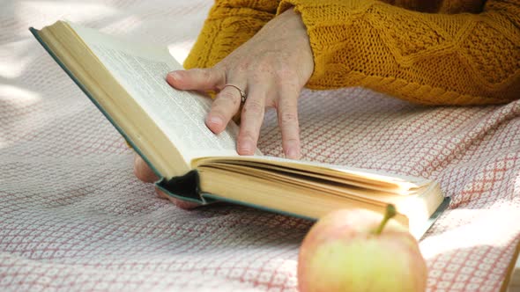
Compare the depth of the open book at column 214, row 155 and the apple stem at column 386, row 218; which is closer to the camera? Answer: apple stem
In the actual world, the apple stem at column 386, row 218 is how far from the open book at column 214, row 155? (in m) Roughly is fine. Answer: 0.15
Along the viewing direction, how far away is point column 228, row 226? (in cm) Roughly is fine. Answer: 69
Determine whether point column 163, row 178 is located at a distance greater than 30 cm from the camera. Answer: Yep
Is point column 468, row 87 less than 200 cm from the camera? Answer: Yep
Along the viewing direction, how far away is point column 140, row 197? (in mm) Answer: 800
